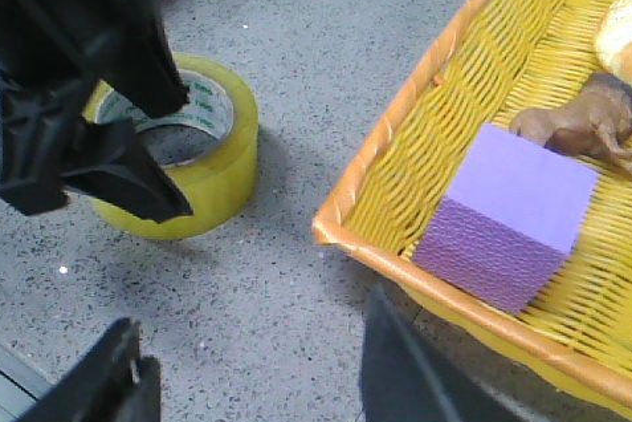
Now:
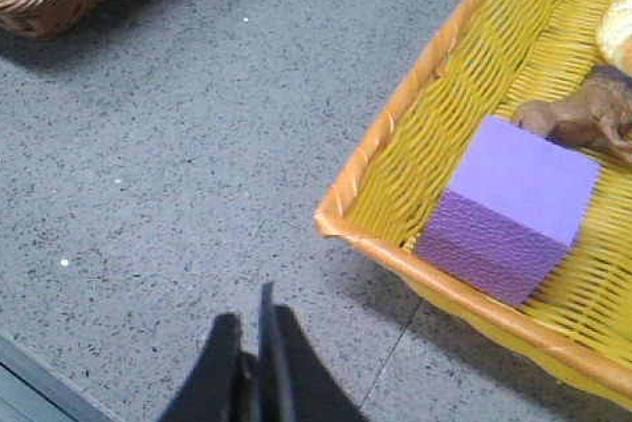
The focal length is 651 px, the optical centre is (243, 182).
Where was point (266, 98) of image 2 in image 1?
[265, 106]
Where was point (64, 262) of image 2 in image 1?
[62, 269]
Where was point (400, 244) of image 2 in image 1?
[399, 252]
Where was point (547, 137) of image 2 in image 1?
[546, 145]
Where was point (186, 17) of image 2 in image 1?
[185, 25]
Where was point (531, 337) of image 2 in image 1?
[530, 346]
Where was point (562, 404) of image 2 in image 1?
[561, 412]
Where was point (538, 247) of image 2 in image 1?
[536, 255]
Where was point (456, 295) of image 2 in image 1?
[454, 303]
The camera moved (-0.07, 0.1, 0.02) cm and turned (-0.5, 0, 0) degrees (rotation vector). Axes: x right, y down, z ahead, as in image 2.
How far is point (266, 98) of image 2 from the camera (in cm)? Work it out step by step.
Match in image 1: (265, 106)
Lens distortion: small
With the camera's turn undone = (265, 106) rotated by (0.5, 0, 0) degrees = (265, 100)
Shift in y = 100 - 98 = 2 px, too small to triangulate
Estimated depth ≈ 45.0 cm
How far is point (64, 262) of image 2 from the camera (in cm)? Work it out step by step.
Match in image 1: (62, 269)
Lens distortion: small
With the camera's turn undone = (62, 269) rotated by (0.5, 0, 0) degrees = (62, 263)
Shift in x = 62 - 64 = -2 px, too small to triangulate
Estimated depth ≈ 36.7 cm
